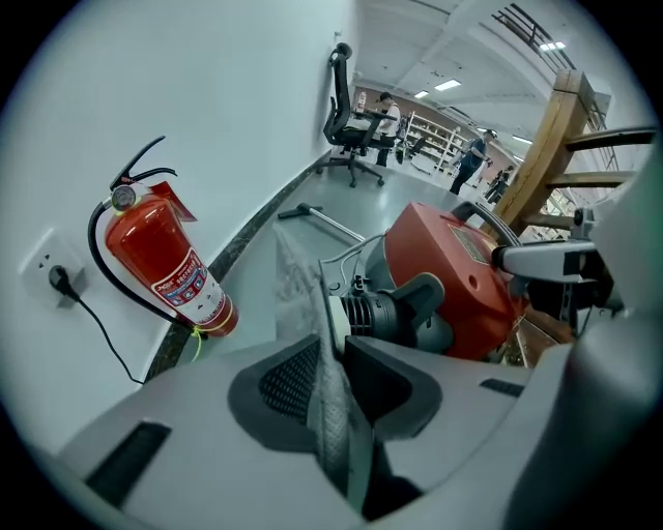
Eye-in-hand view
Along the camera's viewing axis, pixel (448, 258) is 111 mm out.
Pixel (239, 193) is at a depth of 503 mm.
The camera is separated from pixel (351, 221) by 923 mm.
Looking through the camera, pixel (235, 239) is about 550 mm away.
Between pixel (377, 122) and pixel (223, 165), the one that comes first in depth is pixel (223, 165).
The Euclidean distance from pixel (377, 122) to pixel (239, 193) measures 1117 mm.
From where the picture was taken, pixel (458, 211) is about 181 mm away.
